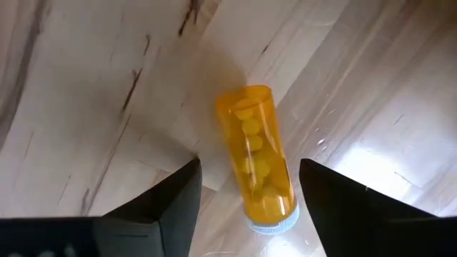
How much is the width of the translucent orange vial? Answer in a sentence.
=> The span of the translucent orange vial from edge to edge is 2.1 cm.
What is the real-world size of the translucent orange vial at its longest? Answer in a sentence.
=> The longest measurement of the translucent orange vial is around 6.5 cm.
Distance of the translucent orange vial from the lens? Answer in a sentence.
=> The translucent orange vial has a depth from the camera of 8.6 cm.
